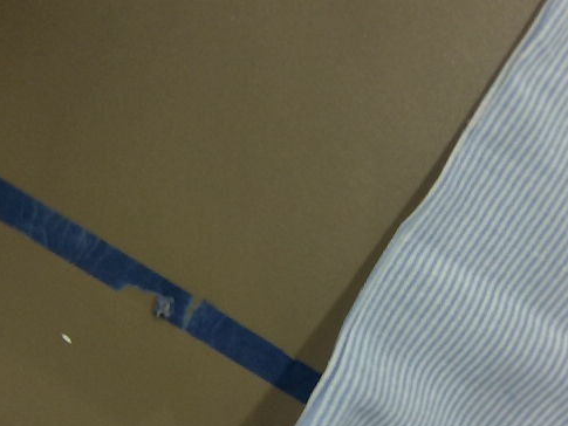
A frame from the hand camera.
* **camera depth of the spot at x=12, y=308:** 145 millimetres.
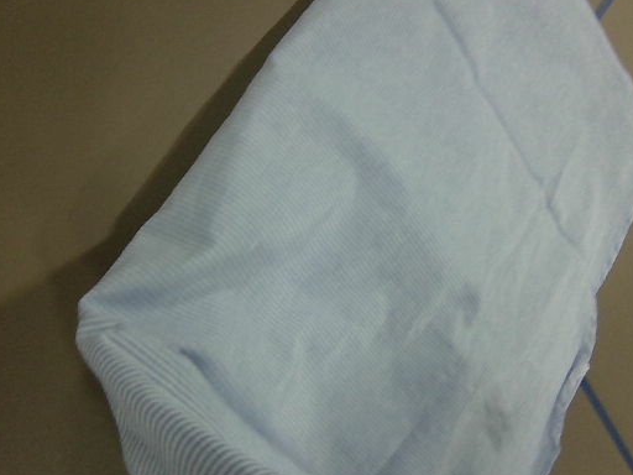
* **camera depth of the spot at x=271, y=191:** 286 millimetres.
